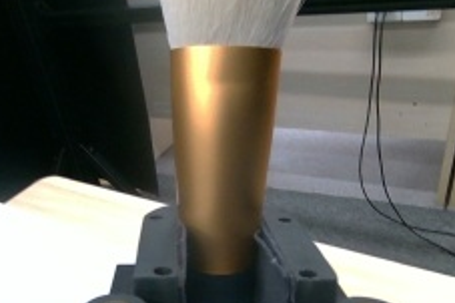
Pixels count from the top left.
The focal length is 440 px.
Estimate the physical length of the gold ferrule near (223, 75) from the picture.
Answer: 4.1 centimetres
